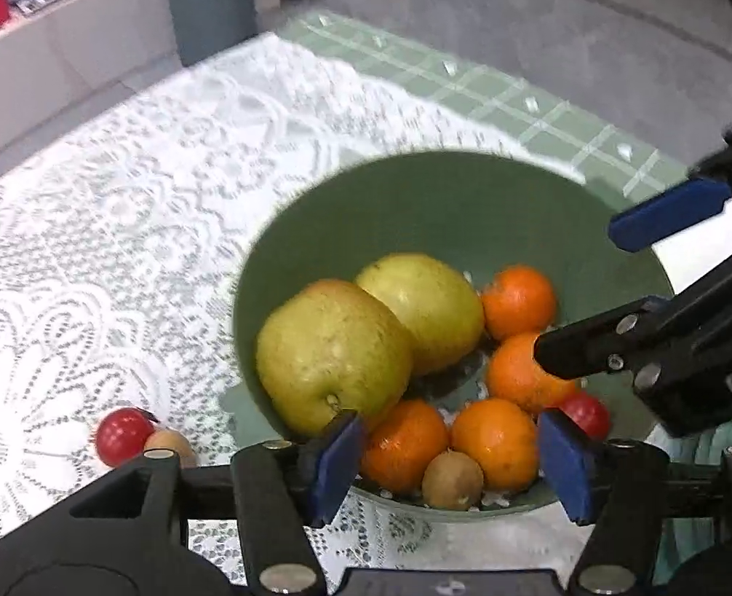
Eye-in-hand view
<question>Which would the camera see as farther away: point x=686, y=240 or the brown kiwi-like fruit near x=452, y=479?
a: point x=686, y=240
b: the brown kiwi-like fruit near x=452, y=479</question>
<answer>a</answer>
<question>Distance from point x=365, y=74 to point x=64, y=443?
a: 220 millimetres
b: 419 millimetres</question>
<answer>b</answer>
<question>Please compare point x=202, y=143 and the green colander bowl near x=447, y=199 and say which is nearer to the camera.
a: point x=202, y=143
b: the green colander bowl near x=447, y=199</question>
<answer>b</answer>
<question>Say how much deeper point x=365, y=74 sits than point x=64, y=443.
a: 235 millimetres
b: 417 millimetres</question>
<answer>a</answer>
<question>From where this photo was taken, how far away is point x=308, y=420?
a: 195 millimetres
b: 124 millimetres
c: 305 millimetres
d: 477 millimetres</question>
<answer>a</answer>
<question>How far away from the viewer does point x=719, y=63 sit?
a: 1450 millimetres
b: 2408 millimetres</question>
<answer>a</answer>
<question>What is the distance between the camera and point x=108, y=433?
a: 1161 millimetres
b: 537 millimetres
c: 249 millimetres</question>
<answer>c</answer>
